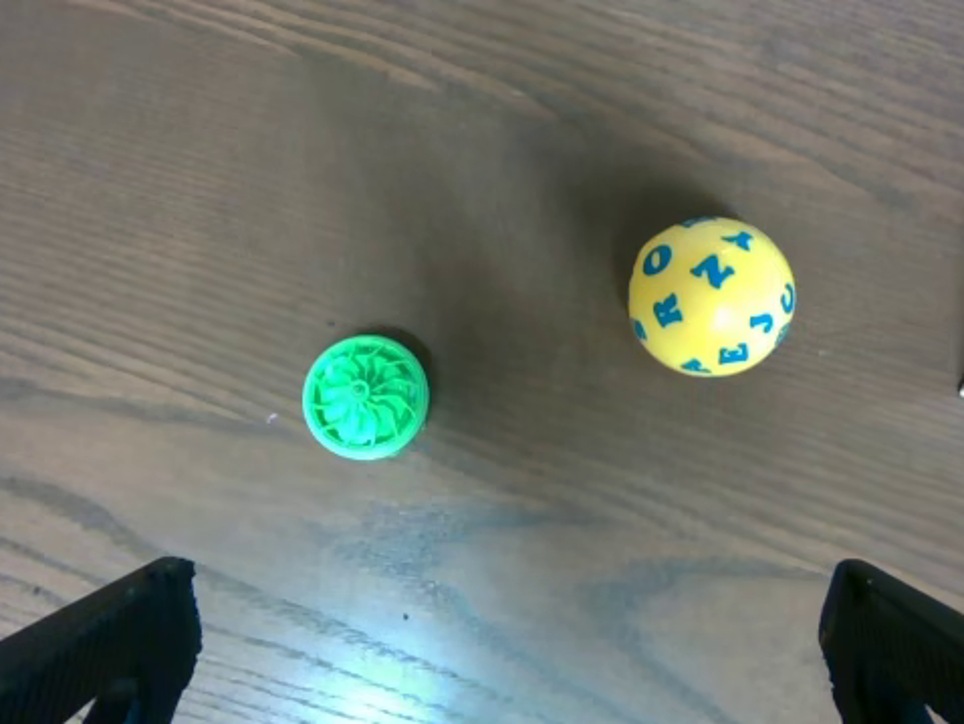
Teleop check — nudging the hand 400 mm forward, would it still be short of the green toy located at (368, 384)? Reply YES or NO.
Answer: NO
how far is the green toy located at (368, 384) off the gripper centerline, left or right in millimetres?
Answer: 54 mm left
